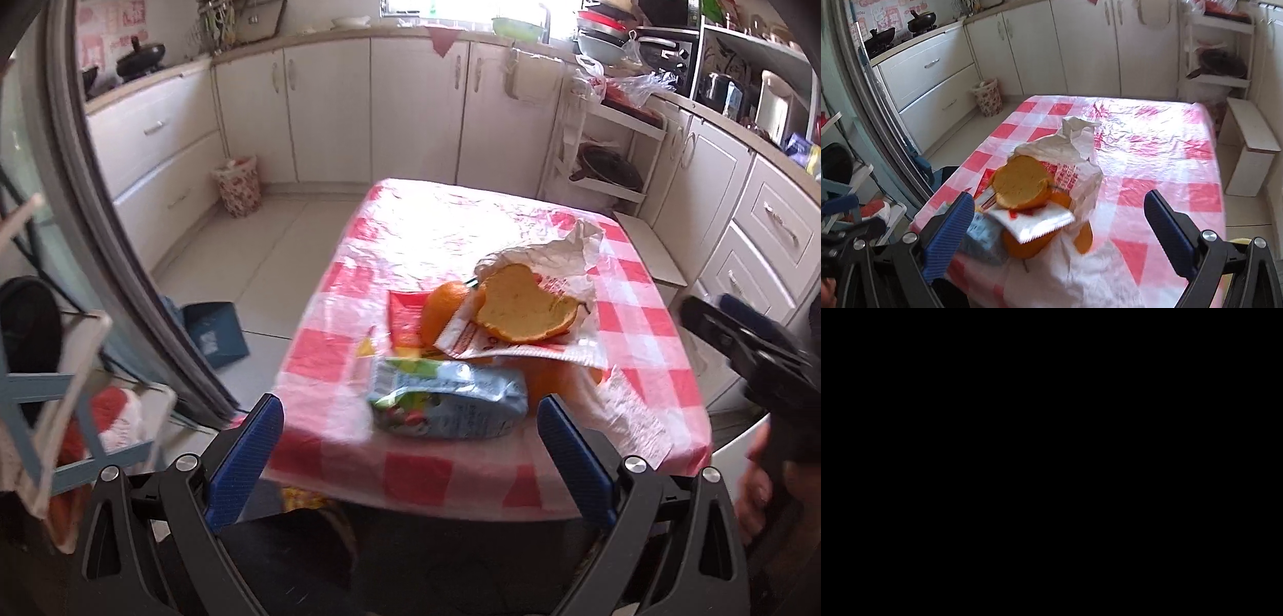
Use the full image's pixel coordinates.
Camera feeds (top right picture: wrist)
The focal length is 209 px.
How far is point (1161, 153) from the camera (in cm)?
34.8
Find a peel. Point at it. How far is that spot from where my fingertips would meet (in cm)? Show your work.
Where the fingertips would meet: pixel (1060, 192), depth ≈ 12.9 cm
Peel: pixel (1022, 183), depth ≈ 25.9 cm
Forward = object depth − fingertip depth = 25.9 − 12.9 = 13.0 cm
Right of the fingertips ≈ -4.8 cm
Down from the fingertips ≈ 2.5 cm
Total distance = √(forward² + right² + down²) = √(13.0² + (-4.8)² + 2.5²) = 14.1 cm
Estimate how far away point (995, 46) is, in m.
1.392
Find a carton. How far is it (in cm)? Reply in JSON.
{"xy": [985, 234], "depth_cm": 22.5}
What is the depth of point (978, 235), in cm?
22.4
